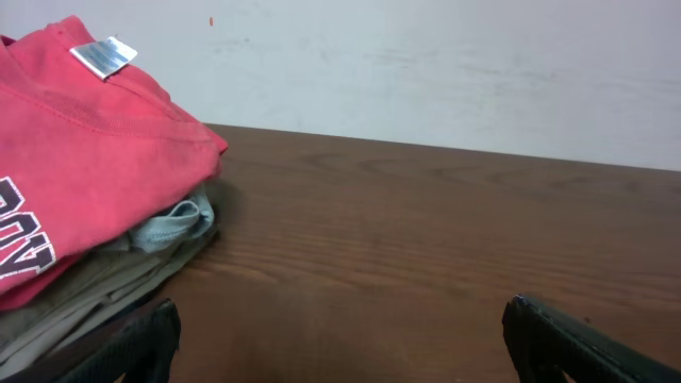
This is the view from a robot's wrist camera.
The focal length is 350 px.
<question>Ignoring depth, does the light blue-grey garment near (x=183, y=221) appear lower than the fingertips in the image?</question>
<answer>No.</answer>
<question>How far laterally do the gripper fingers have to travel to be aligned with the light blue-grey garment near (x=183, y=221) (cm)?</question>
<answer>11.7cm left.</answer>
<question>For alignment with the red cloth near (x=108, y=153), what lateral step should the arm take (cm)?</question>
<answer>It's 16.0cm left.</answer>
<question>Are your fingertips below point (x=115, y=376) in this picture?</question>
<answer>No.</answer>
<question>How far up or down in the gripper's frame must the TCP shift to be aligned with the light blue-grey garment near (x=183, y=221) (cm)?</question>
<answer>You'd move 5.8cm down.</answer>
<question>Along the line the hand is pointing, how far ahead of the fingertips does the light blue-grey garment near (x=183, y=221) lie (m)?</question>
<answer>0.145m more.</answer>
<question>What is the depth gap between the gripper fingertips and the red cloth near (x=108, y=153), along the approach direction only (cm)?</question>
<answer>14.9cm or so.</answer>
